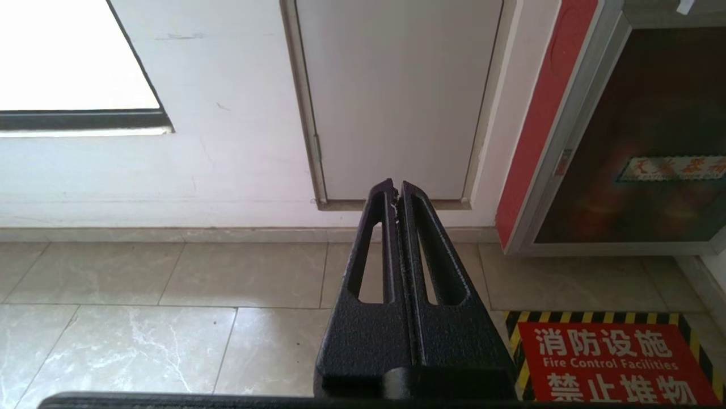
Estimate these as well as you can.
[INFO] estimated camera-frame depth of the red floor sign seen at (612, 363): 1.12 m
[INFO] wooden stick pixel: Not in the image
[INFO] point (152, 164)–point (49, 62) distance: 0.38 m
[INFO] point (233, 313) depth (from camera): 1.31 m
